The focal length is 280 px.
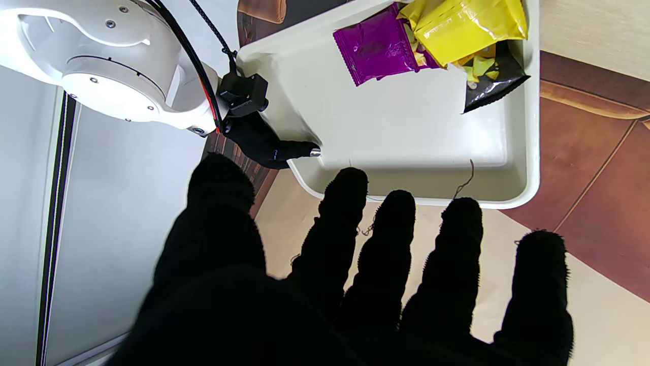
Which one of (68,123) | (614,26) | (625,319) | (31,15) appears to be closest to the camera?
(31,15)

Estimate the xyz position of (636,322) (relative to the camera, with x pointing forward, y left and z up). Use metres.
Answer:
(0.502, -0.566, -0.259)

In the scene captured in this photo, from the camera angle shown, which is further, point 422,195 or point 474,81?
point 422,195

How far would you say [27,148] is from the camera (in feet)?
2.479

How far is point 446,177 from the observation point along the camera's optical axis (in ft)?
1.164

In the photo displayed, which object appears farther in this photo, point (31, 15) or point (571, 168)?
point (571, 168)

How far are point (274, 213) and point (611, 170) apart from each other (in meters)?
1.004

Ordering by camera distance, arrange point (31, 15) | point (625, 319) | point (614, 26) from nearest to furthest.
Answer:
point (31, 15) < point (614, 26) < point (625, 319)

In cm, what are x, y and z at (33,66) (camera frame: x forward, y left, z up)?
(24.6, 27.2, 10.6)

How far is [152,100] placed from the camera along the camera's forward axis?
0.859ft

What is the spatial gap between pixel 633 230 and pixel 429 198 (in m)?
0.479

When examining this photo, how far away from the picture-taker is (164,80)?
0.272m

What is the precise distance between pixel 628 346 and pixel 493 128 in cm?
56.3

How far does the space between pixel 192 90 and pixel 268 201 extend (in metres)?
0.884

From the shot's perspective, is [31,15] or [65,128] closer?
[31,15]

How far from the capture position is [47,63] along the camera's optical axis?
248 mm

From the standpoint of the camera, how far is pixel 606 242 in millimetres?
532

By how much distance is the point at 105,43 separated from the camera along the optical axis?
0.228 meters

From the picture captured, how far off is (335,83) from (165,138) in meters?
0.945

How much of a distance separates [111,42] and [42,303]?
127.1 centimetres

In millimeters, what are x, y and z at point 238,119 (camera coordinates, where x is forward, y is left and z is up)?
(347, 117, 81)

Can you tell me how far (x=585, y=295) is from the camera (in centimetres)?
54.8

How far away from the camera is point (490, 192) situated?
31.3cm
